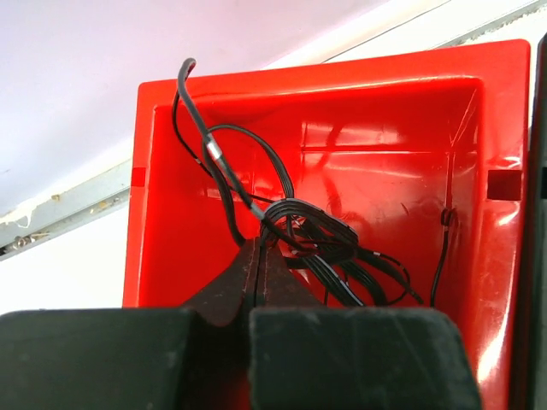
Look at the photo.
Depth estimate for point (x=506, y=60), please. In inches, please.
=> ~3.1 in.
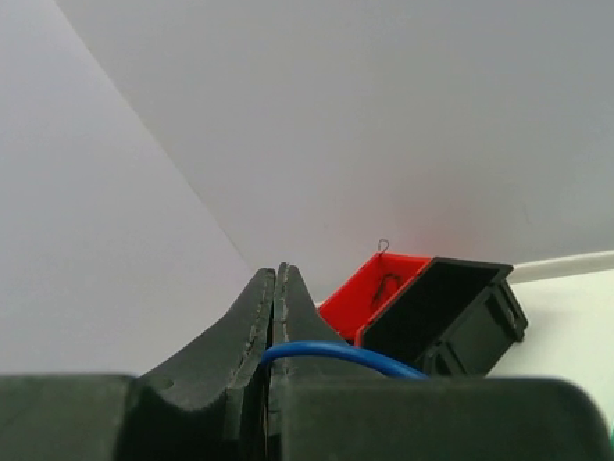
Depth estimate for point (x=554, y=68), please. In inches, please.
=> ~22.1 in.
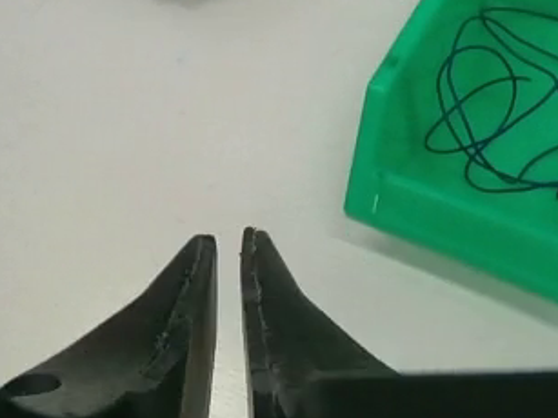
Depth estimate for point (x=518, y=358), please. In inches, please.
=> ~12.8 in.
